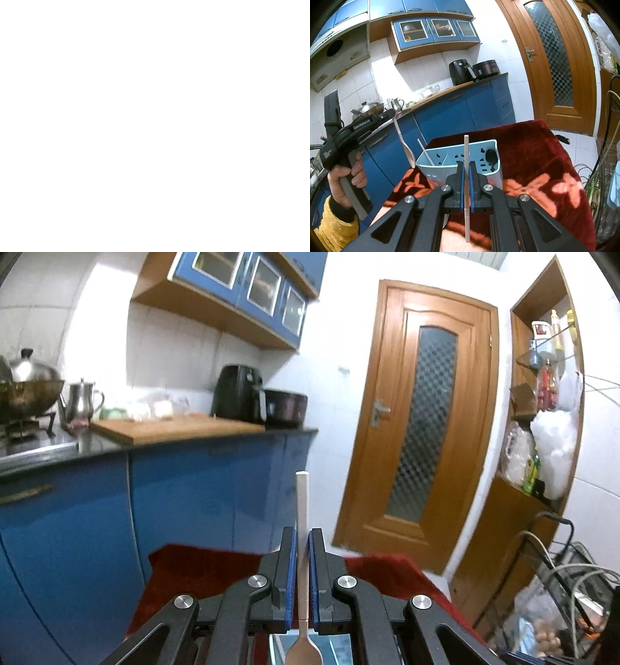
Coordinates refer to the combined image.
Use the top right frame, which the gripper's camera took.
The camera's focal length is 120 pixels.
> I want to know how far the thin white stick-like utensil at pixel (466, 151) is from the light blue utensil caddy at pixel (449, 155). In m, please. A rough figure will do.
0.18 meters
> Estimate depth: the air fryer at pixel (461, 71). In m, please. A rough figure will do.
1.12 meters
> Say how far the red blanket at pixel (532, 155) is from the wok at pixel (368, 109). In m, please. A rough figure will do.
0.93 meters
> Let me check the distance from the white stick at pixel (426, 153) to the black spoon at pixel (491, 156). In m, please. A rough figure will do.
0.17 meters
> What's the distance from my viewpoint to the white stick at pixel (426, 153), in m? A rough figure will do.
0.30 meters
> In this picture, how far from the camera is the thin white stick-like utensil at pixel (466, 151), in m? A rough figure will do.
0.12 meters
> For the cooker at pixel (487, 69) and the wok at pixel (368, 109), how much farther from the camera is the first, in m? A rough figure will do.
0.62 meters
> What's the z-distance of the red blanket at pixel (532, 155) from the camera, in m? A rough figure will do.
0.30 meters
